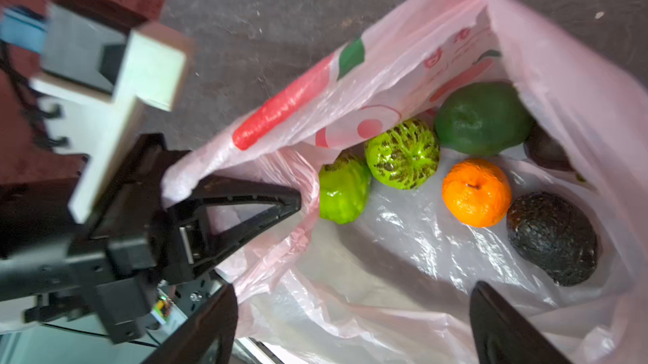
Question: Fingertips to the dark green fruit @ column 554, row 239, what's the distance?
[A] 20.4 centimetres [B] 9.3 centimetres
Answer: [A] 20.4 centimetres

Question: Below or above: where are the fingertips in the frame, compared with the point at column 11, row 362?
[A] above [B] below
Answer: [A] above

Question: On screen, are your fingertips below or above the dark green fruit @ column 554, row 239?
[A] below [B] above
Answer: [A] below

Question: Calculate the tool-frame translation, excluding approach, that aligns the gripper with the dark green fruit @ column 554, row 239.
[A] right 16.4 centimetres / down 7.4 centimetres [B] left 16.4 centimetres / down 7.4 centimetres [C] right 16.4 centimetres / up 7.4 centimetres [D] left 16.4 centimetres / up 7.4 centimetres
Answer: [A] right 16.4 centimetres / down 7.4 centimetres

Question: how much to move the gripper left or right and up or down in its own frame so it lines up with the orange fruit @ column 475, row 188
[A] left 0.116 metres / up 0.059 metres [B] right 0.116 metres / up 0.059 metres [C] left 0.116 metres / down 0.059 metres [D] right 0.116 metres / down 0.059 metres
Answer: [D] right 0.116 metres / down 0.059 metres

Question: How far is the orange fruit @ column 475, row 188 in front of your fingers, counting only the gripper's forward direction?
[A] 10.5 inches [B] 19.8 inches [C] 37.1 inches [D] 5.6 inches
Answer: [D] 5.6 inches

